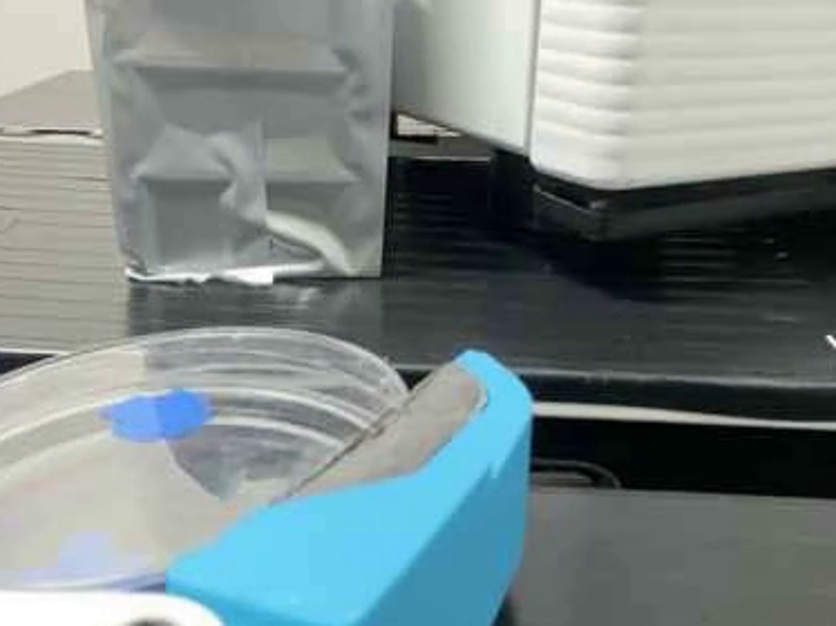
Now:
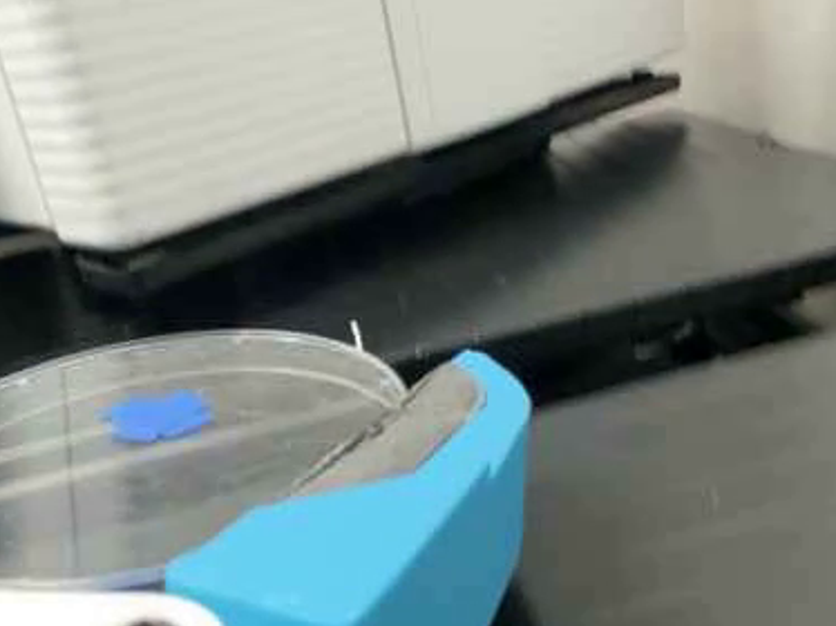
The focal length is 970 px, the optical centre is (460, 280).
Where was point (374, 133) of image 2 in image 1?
out of view
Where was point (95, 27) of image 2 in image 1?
out of view
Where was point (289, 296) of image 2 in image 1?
[726, 283]
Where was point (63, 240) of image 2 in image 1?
[533, 164]
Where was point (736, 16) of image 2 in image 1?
out of view
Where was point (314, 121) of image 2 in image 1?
[814, 108]
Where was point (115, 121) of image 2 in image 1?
[648, 61]
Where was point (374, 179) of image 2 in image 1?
out of view
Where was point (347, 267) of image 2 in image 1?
[783, 268]
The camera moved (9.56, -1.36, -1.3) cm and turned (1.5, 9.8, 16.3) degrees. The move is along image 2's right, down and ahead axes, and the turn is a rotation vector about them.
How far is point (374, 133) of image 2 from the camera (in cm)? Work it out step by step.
Same point in image 1: out of view, so can't triangulate
Estimated depth ≈ 37.6 cm
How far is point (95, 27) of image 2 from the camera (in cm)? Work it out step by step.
Same point in image 1: out of view, so can't triangulate
Estimated depth ≈ 30.0 cm
